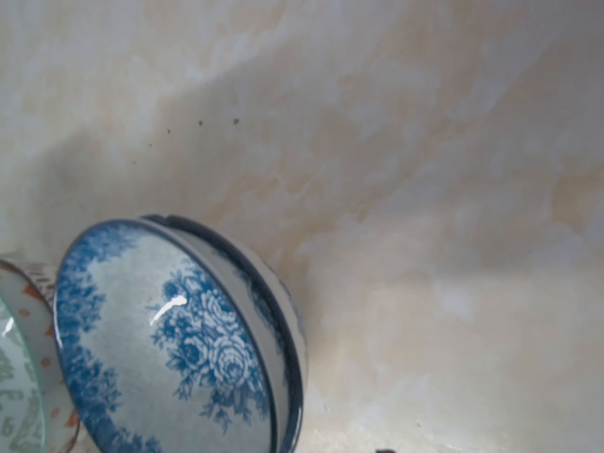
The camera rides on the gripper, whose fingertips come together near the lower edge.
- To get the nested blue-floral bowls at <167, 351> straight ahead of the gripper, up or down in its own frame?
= down
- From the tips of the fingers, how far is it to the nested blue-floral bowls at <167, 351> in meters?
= 0.103
